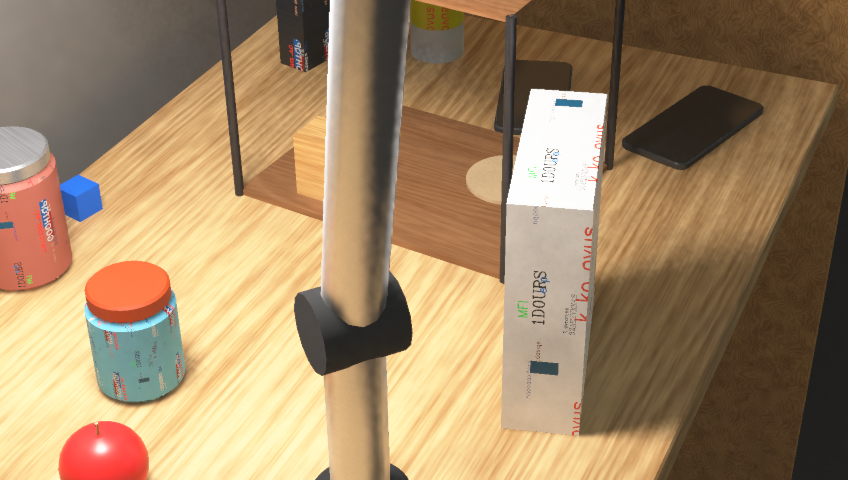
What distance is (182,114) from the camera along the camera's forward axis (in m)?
1.509

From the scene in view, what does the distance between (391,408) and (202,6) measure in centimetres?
71.4

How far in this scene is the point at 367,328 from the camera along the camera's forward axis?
89.0 centimetres

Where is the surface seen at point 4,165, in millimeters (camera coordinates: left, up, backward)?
(346, 61, -1188)

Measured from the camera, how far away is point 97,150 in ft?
5.040

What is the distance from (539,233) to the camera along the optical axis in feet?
3.255

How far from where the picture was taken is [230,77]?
1.304 m

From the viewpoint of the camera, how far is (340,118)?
0.778m

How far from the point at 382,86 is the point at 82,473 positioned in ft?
1.318

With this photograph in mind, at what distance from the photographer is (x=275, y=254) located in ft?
4.246

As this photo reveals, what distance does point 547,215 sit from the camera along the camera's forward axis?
98.3cm

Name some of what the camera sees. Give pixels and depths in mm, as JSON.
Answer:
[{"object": "cube", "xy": [81, 198], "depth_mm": 1332}, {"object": "box", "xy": [551, 260], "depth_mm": 1003}]

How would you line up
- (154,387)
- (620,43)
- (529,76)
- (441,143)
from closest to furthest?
(154,387) → (620,43) → (441,143) → (529,76)

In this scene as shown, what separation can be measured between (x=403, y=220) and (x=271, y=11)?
0.585 meters

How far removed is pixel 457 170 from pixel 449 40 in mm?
241

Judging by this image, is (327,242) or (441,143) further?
(441,143)

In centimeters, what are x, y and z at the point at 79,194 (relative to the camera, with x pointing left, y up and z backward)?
(31.8, 4.2, -132.9)

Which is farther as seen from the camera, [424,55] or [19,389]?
[424,55]
